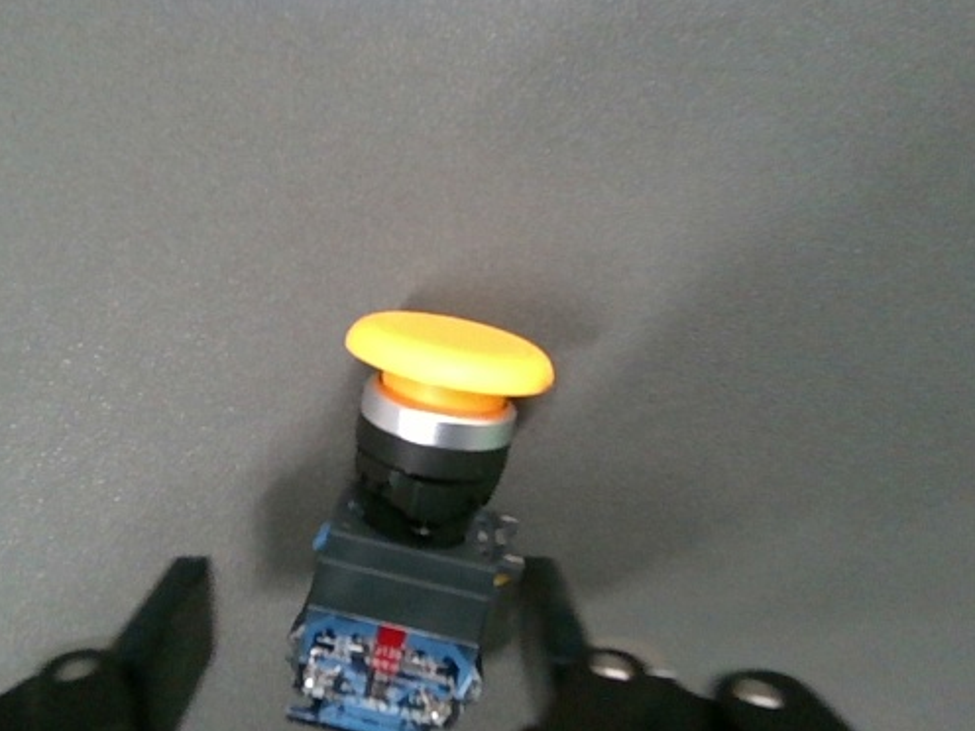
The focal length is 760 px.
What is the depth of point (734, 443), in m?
0.161
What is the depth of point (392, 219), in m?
0.159
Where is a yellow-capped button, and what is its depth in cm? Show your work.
Position in the image: (443, 364)
Edges: (347, 342), (548, 386)
Span in pixels = √((548 - 347)² + (386 - 342)²) = 206 px
Actual span ≈ 3.8 cm
Depth = focal length · actual span / span in pixels = 760 · 3.8 / 206 = 14.0 cm
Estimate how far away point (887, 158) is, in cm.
15.2
